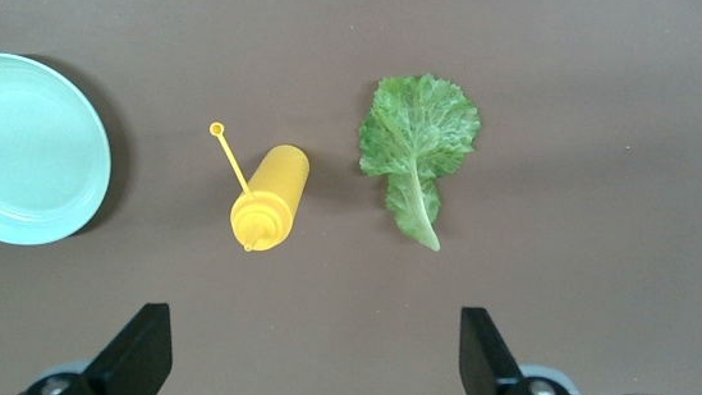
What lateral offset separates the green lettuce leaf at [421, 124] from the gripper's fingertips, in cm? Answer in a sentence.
To be in line with the green lettuce leaf at [421, 124], the fingertips should slide 8.1 cm right.
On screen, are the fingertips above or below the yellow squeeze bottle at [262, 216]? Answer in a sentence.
In the 2D image, the fingertips are below the yellow squeeze bottle at [262, 216].
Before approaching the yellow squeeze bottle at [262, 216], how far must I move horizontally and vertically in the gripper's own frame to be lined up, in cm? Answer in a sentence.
To line the gripper up with the yellow squeeze bottle at [262, 216] in its own frame, it should move 5.3 cm left and 2.0 cm down.
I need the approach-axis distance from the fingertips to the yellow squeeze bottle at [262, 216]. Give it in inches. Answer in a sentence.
The forward offset of the yellow squeeze bottle at [262, 216] from the gripper's fingertips along the tool axis is 7.8 in.
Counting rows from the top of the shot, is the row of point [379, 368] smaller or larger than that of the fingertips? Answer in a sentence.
The row number is larger for point [379, 368].
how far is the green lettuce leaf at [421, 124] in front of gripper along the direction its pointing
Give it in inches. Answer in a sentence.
Counting only the direction the gripper points, the green lettuce leaf at [421, 124] is ahead of the jaw tips by 12.8 in.
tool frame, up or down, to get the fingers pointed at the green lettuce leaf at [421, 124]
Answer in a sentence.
To aim directly at the green lettuce leaf at [421, 124], the end effector must shift, in its own frame, up.
